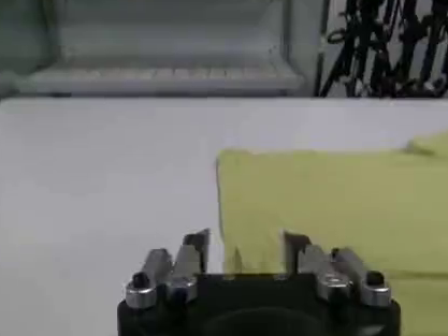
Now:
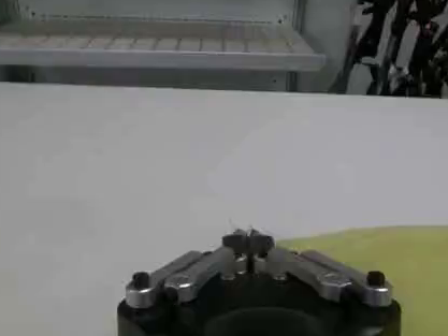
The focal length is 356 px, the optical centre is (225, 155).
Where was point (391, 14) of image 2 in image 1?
[357, 43]
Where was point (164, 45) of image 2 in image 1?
[180, 73]
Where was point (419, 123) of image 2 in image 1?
[349, 113]
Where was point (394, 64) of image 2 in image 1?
[362, 81]
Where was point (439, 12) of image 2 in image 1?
[388, 40]
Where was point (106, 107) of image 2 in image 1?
[155, 110]
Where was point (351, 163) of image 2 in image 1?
[301, 132]
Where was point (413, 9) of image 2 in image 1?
[373, 38]
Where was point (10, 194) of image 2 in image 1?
[119, 148]
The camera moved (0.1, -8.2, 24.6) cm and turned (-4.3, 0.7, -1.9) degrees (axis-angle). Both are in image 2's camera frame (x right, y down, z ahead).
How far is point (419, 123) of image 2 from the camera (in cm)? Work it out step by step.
In image 1: (349, 113)
Lens distortion: small
Without the rotation = (349, 113) rotated by (4.3, -0.7, 1.9) degrees = (347, 90)
Shift in x = 347 - 419 = -72 px
Pixels from centre = 347 - 225 = 122 px
Depth = (focal length · move right - pixels from centre · move ahead) / shift = (356 · 0.1 - 122 · 24.6) / (-72) = (35.6 - 3001.2) / (-72) = -2965.6 / (-72) = 41.2 cm
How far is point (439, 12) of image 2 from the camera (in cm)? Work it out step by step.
In image 1: (388, 40)
Lens distortion: small
Without the rotation = (388, 40) rotated by (4.3, -0.7, 1.9) degrees = (391, 16)
Shift in x = 391 - 439 = -48 px
Pixels from centre = 391 - 225 = 166 px
Depth = (focal length · move right - pixels from centre · move ahead) / shift = (356 · 0.1 - 166 · 24.6) / (-48) = (35.6 - 4083.6) / (-48) = -4048 / (-48) = 84.3 cm
